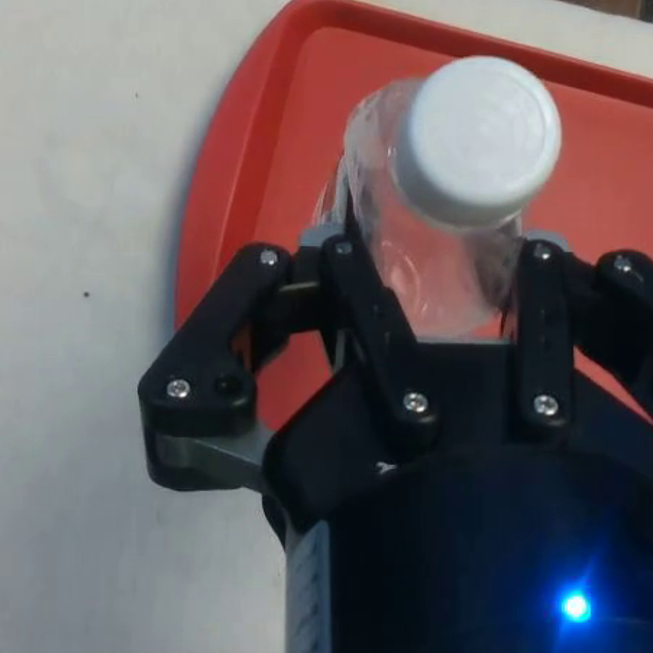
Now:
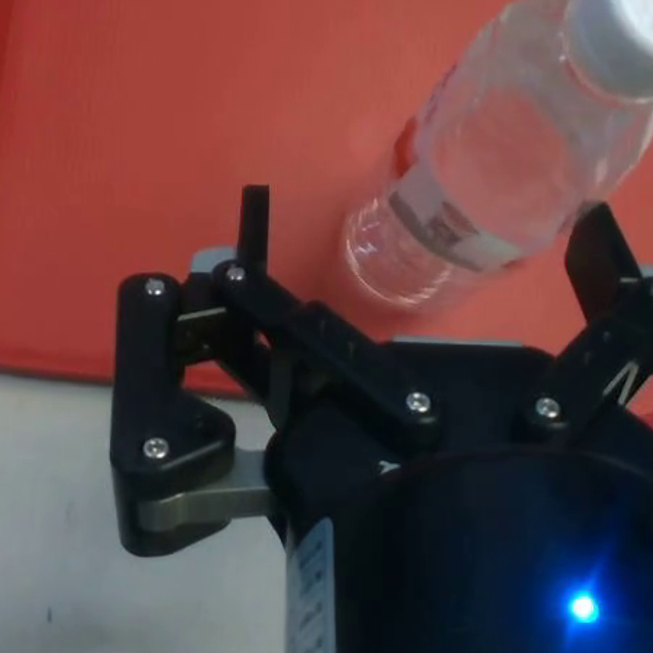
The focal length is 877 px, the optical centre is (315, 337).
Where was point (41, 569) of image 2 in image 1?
[250, 628]
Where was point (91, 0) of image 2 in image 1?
[330, 164]
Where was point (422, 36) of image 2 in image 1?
[595, 211]
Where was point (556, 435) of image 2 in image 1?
on the gripper
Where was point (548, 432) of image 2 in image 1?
on the gripper
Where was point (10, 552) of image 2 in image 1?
[227, 610]
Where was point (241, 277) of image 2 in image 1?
moved
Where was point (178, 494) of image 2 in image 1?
moved
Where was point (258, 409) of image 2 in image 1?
hidden
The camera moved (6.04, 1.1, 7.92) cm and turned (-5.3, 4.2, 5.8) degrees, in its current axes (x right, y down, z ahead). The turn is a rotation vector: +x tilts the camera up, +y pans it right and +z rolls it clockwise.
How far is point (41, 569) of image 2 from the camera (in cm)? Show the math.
Match in image 1: (250, 628)
Lens distortion: small
Without the rotation = (250, 628) rotated by (5.3, -4.2, -5.8) degrees = (213, 550)
Parallax in x = 213 − 41 = 172 px
Pixels from centre = 213 − 315 = -102 px
Depth = (focal length × move right − pixels from centre × move ahead) / parallax = (877 × 6.04 − (-102) × 7.92) / 172 = (5297.08 − (-807.84)) / 172 = 6104.92 / 172 = 35.5 cm
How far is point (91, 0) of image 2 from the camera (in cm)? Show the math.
Match in image 1: (330, 164)
Lens distortion: small
Without the rotation = (330, 164) rotated by (5.3, -4.2, -5.8) degrees = (243, 80)
Parallax in x = 243 − 91 = 152 px
Pixels from centre = 243 − 315 = -72 px
Depth = (focal length × move right − pixels from centre × move ahead) / parallax = (877 × 6.04 − (-72) × 7.92) / 152 = (5297.08 − (-570.24)) / 152 = 5867.32 / 152 = 38.6 cm
